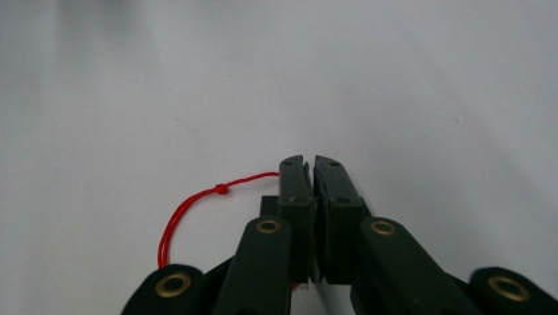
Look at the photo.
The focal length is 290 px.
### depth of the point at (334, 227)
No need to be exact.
Estimated at 0.07 metres.

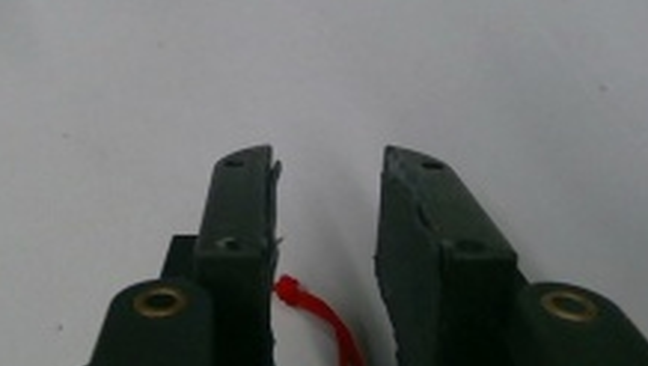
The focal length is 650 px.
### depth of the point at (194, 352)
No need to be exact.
Estimated at 0.06 metres.

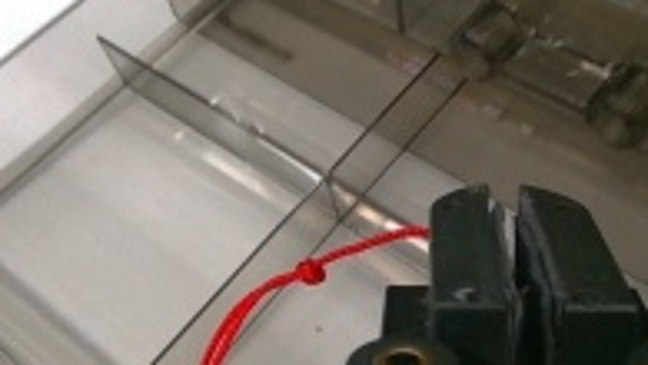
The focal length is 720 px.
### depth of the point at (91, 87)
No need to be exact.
Estimated at 0.20 metres.

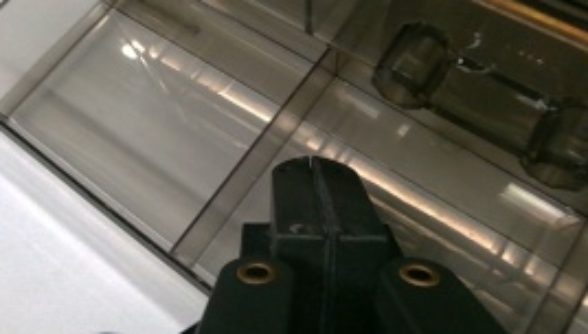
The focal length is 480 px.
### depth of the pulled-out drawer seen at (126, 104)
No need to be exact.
Estimated at 0.14 metres.

